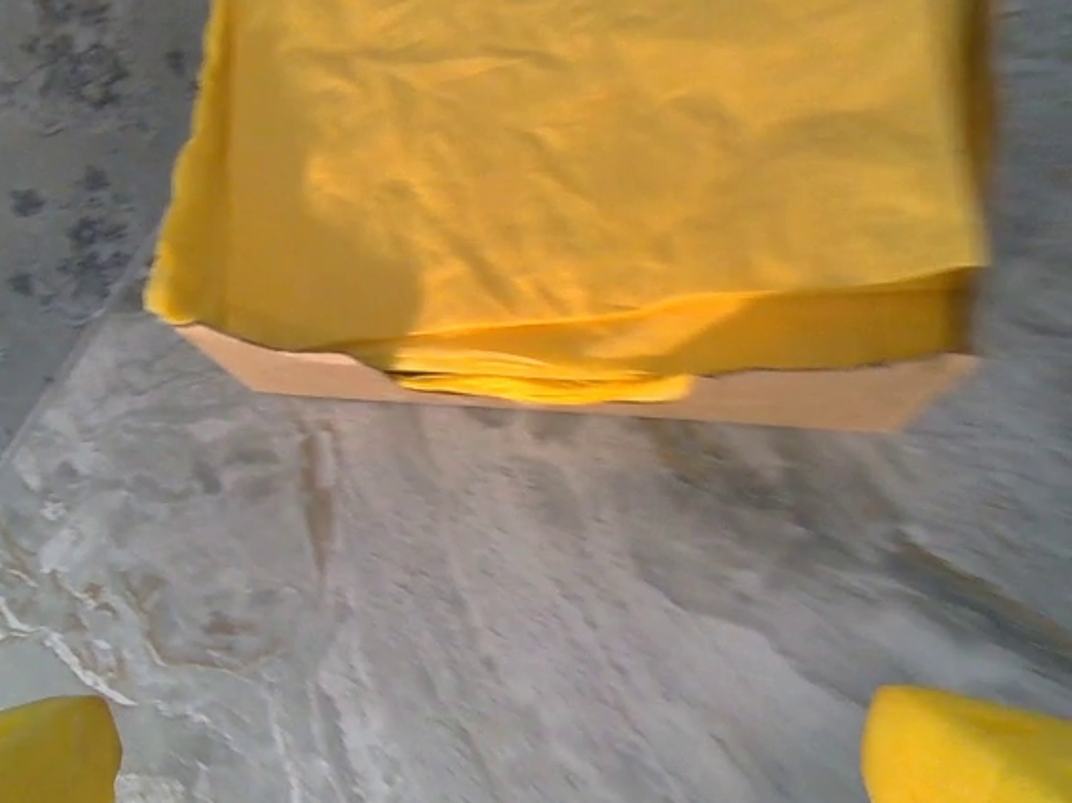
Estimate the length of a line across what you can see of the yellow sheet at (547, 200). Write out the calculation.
Real span: about 20.8 cm
Edge pixels: (173, 200), (976, 200)
Span in the image = 976 - 173 = 803 px
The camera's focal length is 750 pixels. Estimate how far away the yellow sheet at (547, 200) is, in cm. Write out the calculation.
Depth = focal length * real span / span in the image = 750 * 20.8 / 803 = 19.4 cm
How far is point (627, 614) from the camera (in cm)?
21.9
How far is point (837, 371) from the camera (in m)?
0.18
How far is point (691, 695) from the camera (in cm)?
21.0
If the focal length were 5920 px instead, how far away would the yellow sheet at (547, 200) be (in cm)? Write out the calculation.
Depth = focal length * real span / span in the image = 5920 * 20.8 / 803 = 153.3 cm
